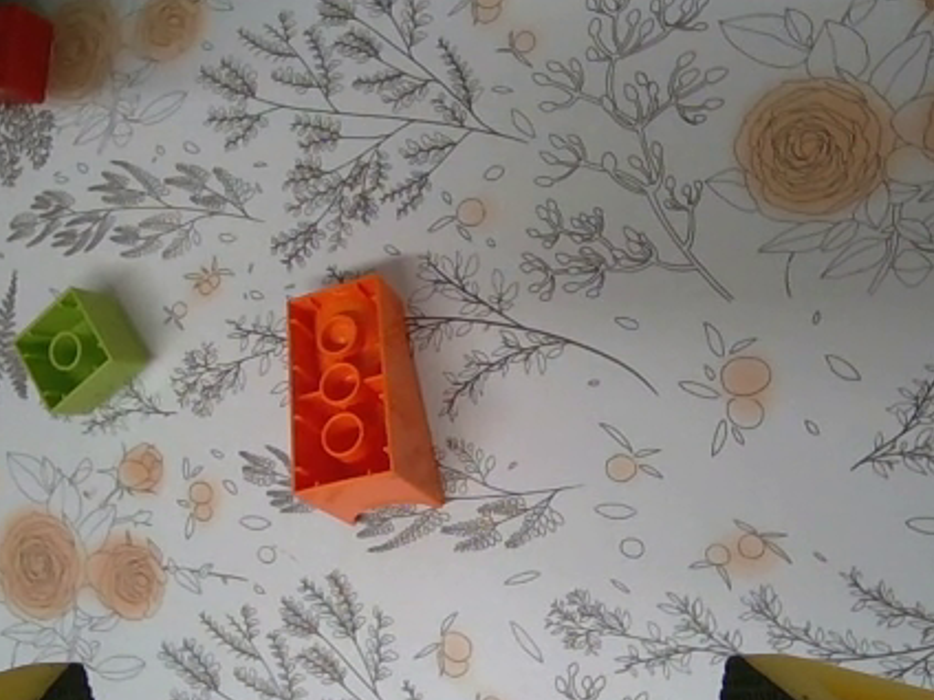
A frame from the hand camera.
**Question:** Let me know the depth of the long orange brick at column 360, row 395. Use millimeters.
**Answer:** 246 mm.

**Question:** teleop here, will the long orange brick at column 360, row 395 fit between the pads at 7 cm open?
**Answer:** Yes.

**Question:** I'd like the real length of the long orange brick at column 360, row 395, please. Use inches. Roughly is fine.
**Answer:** 3 in.

